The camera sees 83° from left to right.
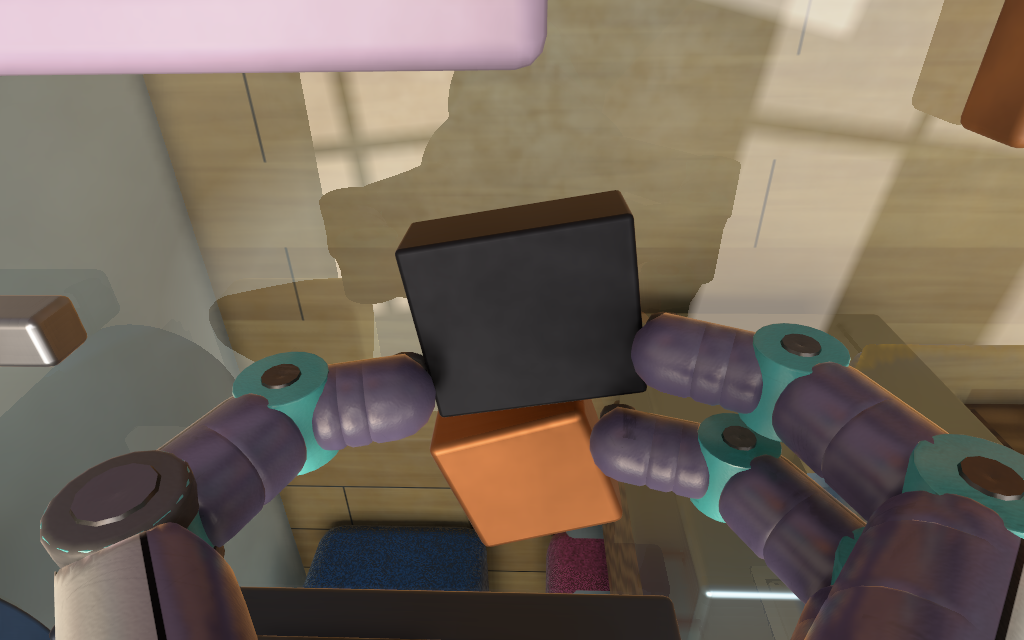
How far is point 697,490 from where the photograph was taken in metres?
0.098

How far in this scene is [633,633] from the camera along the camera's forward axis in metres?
0.162

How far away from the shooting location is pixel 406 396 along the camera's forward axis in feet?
0.321

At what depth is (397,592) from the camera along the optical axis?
0.173 meters

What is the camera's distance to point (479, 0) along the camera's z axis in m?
0.082

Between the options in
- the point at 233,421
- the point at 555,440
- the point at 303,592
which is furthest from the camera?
the point at 303,592

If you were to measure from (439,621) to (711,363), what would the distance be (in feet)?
0.398

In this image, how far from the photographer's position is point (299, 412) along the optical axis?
9.3 cm

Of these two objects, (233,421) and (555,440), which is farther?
(555,440)

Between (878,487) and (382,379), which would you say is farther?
(382,379)

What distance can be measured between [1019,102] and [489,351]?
0.295ft

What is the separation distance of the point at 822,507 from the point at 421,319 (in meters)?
0.069

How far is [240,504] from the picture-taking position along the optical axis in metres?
0.083

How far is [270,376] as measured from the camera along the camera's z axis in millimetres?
96

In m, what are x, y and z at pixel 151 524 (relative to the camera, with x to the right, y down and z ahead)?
(-0.044, 0.025, 0.071)

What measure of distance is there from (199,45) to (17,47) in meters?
0.028

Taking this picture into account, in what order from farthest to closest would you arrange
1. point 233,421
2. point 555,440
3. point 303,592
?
point 303,592
point 555,440
point 233,421

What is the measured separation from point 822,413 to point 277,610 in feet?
0.524

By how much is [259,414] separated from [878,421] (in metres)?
0.086

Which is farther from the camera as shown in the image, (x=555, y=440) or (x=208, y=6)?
(x=555, y=440)

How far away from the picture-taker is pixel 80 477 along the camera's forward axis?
77 mm

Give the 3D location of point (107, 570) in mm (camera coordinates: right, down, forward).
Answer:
(-45, 28, 65)

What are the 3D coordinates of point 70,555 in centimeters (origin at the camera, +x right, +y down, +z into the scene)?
(-5.2, 2.7, 6.8)
